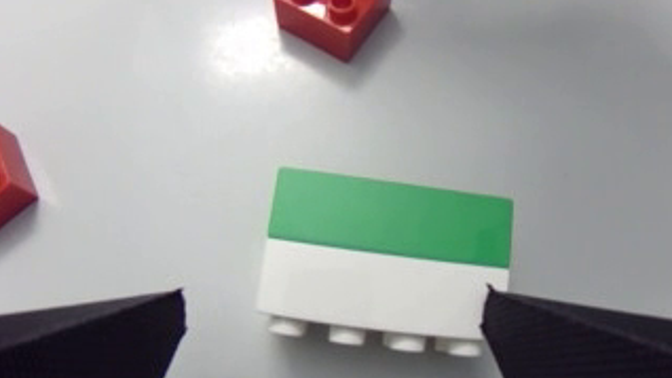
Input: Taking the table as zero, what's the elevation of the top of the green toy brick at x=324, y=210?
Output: Roughly 32 mm.
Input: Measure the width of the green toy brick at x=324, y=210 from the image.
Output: Roughly 18 mm.
